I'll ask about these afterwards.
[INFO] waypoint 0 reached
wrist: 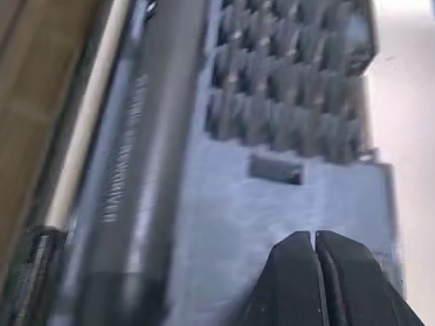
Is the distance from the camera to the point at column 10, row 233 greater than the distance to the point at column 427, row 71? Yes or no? no
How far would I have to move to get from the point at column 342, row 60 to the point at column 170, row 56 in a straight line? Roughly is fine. about 5 cm
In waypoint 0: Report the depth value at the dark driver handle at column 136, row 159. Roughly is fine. about 10 cm
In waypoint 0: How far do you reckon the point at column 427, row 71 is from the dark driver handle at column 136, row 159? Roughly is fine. about 14 cm
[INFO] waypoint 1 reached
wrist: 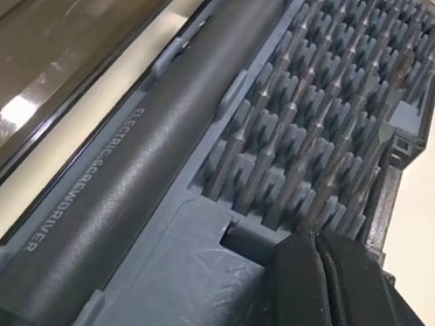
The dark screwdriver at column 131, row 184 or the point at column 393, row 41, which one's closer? the dark screwdriver at column 131, row 184
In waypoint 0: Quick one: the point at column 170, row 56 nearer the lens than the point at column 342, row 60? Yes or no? yes
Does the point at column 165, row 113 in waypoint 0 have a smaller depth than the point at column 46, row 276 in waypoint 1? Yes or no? no
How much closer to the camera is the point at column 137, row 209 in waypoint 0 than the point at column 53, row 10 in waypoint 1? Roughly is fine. 4 cm
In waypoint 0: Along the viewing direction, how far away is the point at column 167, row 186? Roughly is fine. about 10 cm
